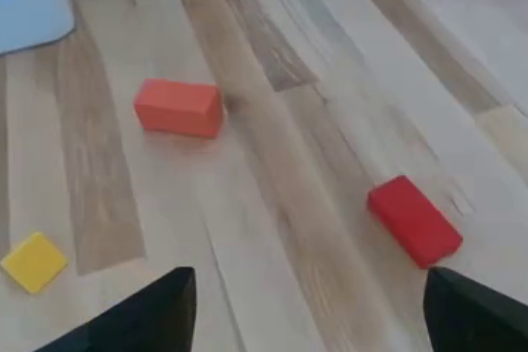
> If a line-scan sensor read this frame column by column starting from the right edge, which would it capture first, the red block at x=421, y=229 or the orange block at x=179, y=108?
the red block
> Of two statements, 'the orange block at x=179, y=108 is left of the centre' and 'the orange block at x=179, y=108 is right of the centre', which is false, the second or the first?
the second
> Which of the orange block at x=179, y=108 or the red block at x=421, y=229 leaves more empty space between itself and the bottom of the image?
the orange block
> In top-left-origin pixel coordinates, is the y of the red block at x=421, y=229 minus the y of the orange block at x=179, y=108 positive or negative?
positive
